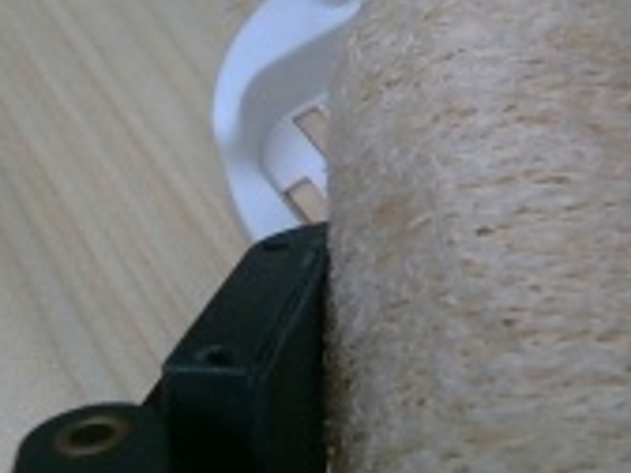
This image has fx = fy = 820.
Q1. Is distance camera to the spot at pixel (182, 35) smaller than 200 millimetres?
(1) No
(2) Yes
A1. (2) Yes

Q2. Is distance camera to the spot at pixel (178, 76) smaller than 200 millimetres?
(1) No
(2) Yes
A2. (2) Yes

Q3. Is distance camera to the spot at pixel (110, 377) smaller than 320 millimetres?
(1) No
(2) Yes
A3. (2) Yes

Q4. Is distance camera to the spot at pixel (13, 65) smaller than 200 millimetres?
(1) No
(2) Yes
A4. (2) Yes

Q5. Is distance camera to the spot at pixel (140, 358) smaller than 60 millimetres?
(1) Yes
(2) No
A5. (2) No

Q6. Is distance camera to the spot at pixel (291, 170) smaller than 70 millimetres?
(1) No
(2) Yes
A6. (1) No

